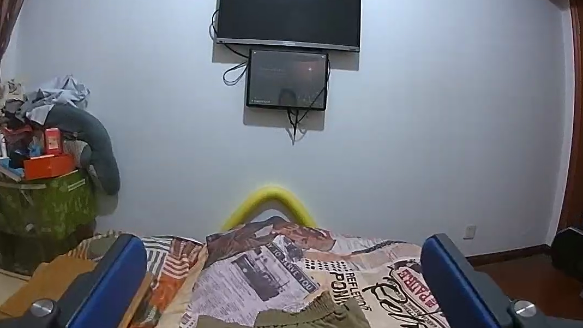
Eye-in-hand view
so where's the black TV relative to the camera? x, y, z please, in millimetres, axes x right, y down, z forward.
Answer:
(27, -680, 1593)
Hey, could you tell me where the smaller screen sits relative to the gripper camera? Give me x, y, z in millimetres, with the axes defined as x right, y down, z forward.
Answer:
(21, -302, 1626)
